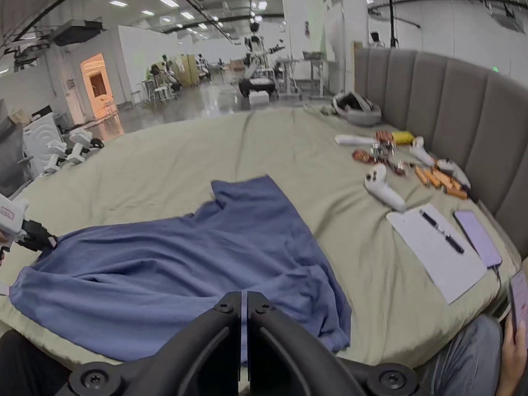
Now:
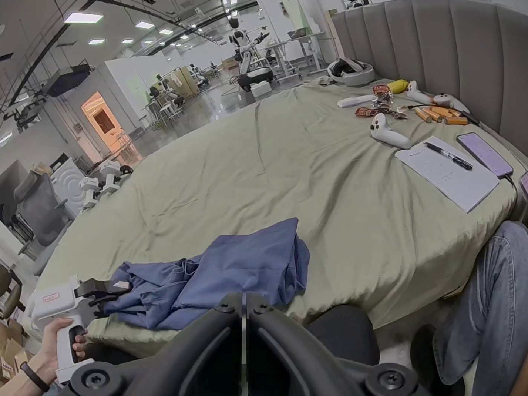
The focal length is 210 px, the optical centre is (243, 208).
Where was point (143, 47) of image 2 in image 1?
[160, 24]
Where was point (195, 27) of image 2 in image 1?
[216, 19]
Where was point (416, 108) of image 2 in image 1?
[417, 167]
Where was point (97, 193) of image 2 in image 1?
[62, 160]
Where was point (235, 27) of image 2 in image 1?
[254, 31]
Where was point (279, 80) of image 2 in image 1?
[279, 95]
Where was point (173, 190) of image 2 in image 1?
[132, 183]
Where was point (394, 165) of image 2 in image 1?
[383, 229]
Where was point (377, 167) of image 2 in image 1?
[364, 226]
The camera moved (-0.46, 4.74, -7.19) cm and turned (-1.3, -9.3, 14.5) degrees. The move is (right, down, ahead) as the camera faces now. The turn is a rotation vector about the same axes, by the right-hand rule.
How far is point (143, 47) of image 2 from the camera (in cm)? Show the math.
Same point in image 1: (160, 24)
Lens distortion: too large to triangulate
Depth ≈ 530.0 cm
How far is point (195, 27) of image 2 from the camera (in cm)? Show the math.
Same point in image 1: (216, 19)
Lens distortion: too large to triangulate
Depth ≈ 507.0 cm
